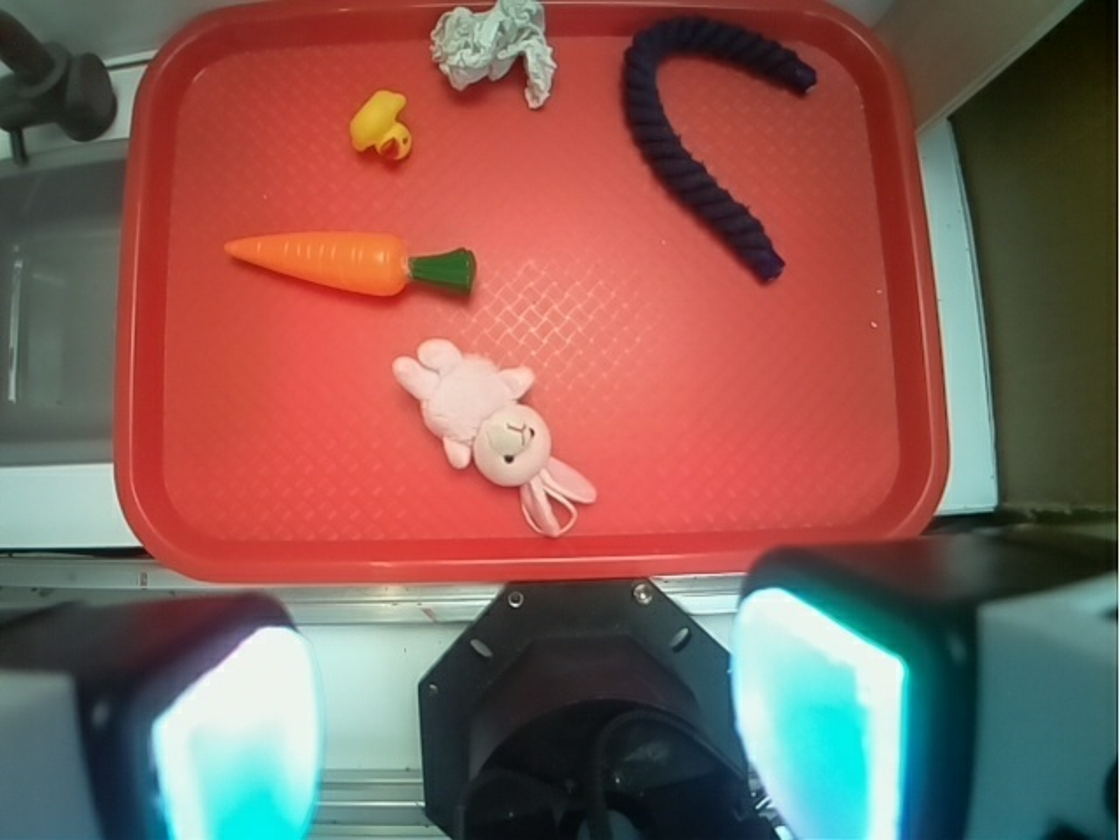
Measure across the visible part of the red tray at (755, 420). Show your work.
Actual size ≈ 40.4 cm
Edges: (121, 292), (935, 292)
Size in pixels = 935 − 121 = 814 px
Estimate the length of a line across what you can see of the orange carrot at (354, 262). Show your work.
Actual size ≈ 12.7 cm
Edges: (224, 248), (475, 276)
Size in pixels = √((475 − 224)² + (276 − 248)²) = 253 px
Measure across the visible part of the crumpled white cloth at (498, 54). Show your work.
Actual size ≈ 6.1 cm
Edges: (433, 54), (552, 54)
Size in pixels = 552 − 433 = 119 px
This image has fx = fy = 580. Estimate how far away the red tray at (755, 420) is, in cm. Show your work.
Depth = focal length × actual size / size in pixels = 580 × 40.4 / 814 = 28.8 cm
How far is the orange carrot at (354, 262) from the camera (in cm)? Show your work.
Depth = focal length × actual size / size in pixels = 580 × 12.7 / 253 = 29.1 cm
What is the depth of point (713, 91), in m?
0.30
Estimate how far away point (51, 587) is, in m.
0.27
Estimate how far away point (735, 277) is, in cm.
29.2
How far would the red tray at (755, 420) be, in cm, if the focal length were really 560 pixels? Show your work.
Depth = focal length × actual size / size in pixels = 560 × 40.4 / 814 = 27.8 cm
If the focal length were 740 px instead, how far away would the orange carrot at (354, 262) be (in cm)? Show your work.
Depth = focal length × actual size / size in pixels = 740 × 12.7 / 253 = 37.1 cm
